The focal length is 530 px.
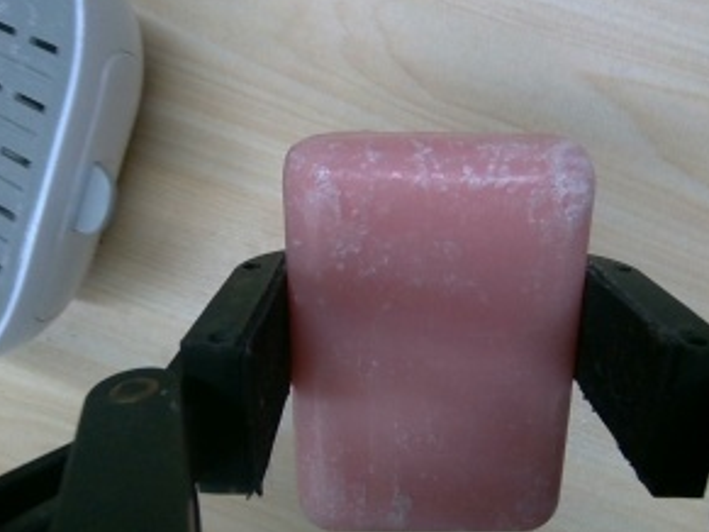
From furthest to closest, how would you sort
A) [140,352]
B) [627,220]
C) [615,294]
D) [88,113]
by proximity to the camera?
1. [140,352]
2. [627,220]
3. [88,113]
4. [615,294]

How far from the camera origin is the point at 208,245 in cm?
19.2

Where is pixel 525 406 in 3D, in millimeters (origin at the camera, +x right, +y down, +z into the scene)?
(28, 23, 84)

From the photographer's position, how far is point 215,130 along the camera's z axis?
0.18m

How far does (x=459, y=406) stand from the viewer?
8.5 cm

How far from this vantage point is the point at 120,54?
142 mm

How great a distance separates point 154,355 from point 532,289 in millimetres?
162

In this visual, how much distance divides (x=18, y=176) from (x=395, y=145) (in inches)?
5.21

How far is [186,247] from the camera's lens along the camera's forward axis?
0.19 m

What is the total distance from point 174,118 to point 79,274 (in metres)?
0.06

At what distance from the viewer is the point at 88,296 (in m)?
0.20

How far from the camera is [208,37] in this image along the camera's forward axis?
18.0 centimetres

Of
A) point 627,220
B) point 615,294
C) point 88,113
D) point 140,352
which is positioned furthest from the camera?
point 140,352

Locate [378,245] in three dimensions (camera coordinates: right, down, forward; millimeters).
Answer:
(4, -3, 80)

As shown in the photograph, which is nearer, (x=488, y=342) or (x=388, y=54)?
(x=488, y=342)

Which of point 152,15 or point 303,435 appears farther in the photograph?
point 152,15

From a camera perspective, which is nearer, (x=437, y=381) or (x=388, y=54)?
(x=437, y=381)

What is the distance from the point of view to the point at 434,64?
0.17m

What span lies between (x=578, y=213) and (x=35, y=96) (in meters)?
0.15

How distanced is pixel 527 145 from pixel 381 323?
0.04 metres

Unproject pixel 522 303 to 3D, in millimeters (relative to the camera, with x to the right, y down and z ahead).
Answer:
(26, 6, 81)

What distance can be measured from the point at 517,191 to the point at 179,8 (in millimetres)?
153

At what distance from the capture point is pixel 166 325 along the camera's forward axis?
0.20 m
